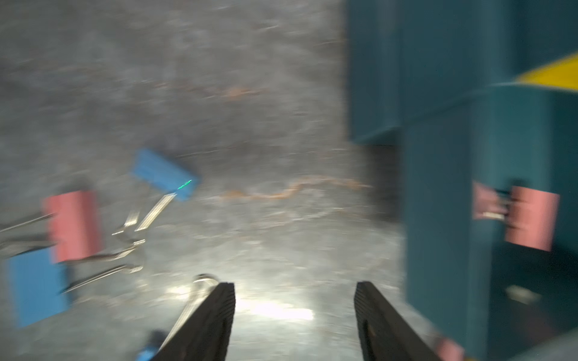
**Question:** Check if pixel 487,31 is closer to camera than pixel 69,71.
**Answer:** yes

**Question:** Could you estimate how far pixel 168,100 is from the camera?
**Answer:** about 19.9 centimeters

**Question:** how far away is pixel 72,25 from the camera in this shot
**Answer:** about 18.1 centimeters

